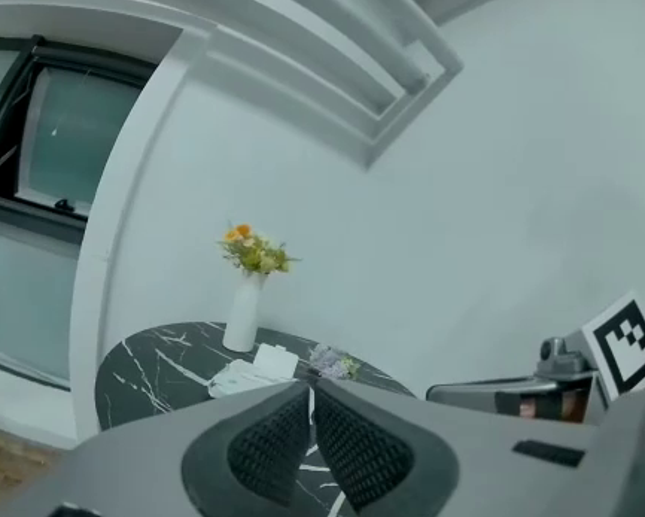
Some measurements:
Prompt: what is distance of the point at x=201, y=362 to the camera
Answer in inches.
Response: 18.0 inches

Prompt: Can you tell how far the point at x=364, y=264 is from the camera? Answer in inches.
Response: 39.6 inches

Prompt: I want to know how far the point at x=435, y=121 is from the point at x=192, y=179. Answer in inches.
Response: 40.3 inches

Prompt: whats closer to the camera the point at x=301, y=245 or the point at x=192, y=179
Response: The point at x=192, y=179

